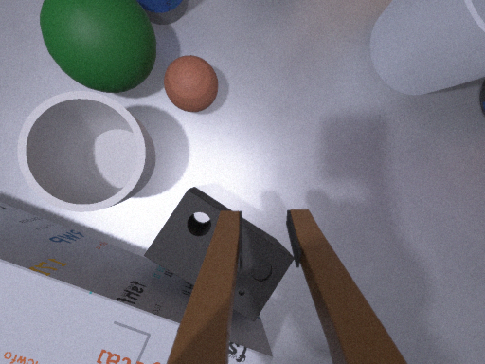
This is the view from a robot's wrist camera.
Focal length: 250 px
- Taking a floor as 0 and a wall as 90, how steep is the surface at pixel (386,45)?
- ~85 deg.
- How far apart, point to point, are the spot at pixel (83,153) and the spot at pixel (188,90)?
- ~0.09m.
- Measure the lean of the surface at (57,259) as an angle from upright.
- ~0 deg.
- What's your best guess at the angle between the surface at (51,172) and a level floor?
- ~87 deg.
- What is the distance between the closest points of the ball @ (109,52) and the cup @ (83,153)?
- ~0.01m.
